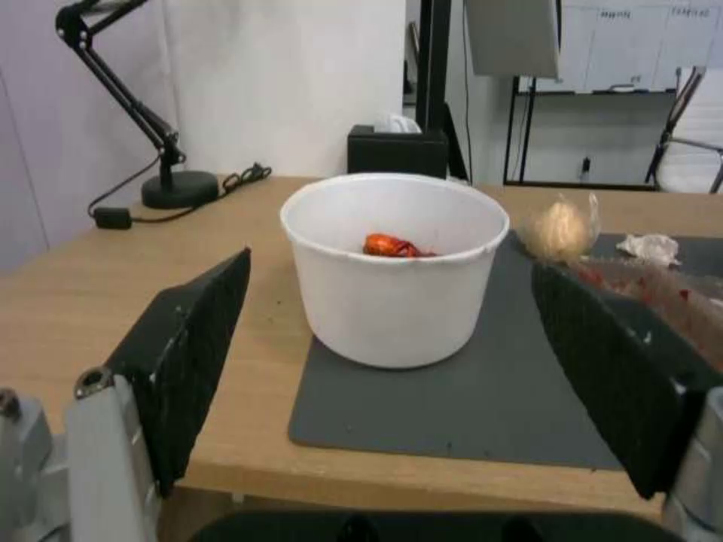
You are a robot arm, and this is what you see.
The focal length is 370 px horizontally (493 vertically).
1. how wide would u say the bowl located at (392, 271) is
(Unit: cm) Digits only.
17.4
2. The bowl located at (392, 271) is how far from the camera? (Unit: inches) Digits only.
11.2
